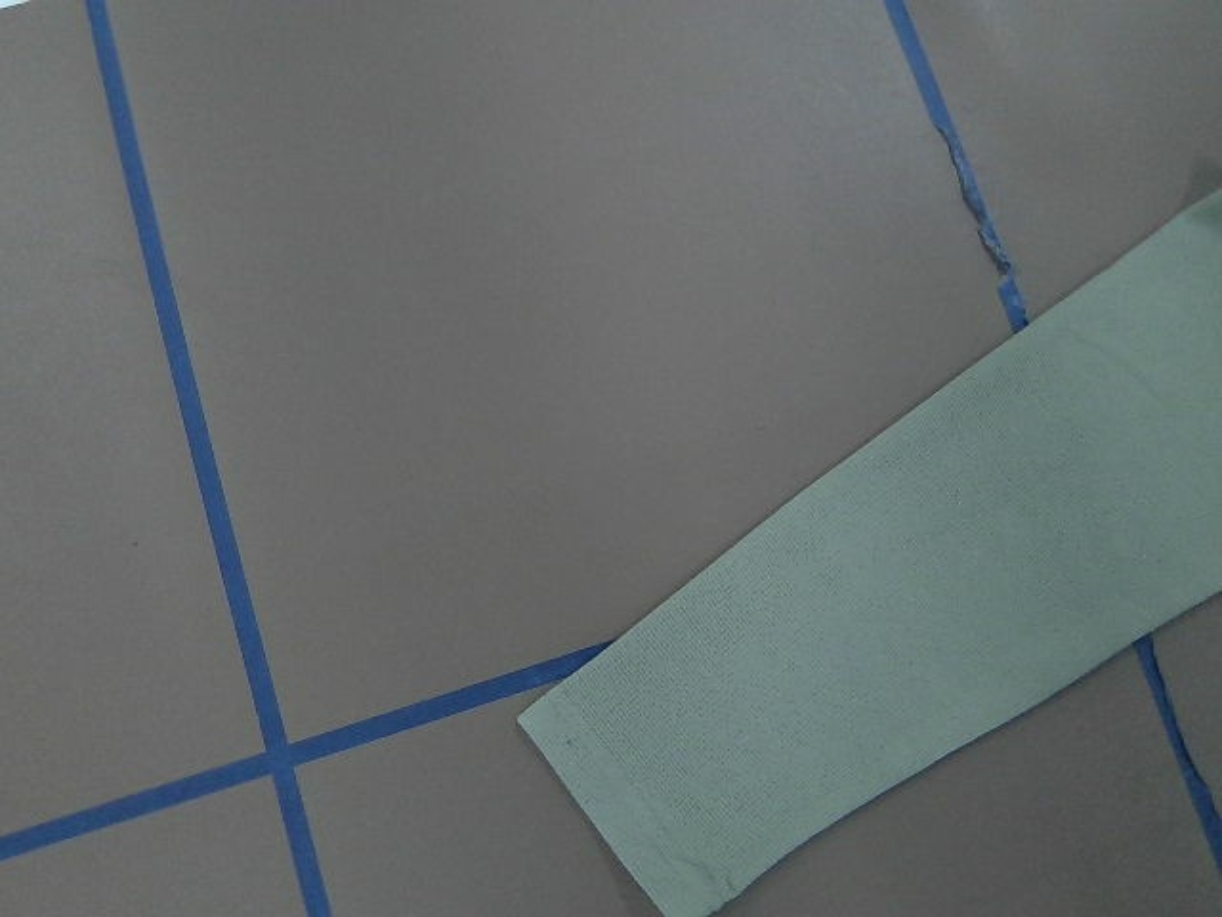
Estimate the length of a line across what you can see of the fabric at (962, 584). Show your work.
Real size ≈ 14.5 cm
Opposite edges: (863, 448), (1045, 698)
Apparent size = √((1045 − 863)² + (698 − 448)²) = 309 px
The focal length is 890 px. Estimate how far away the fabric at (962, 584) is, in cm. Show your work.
Distance = focal length × real size ÷ apparent size = 890 × 14.5 ÷ 309 = 41.8 cm
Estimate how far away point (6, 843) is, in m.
0.392
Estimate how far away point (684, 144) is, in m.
0.455
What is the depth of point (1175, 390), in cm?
44.6
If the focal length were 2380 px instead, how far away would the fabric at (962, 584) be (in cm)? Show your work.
Distance = focal length × real size ÷ apparent size = 2380 × 14.5 ÷ 309 = 111.7 cm
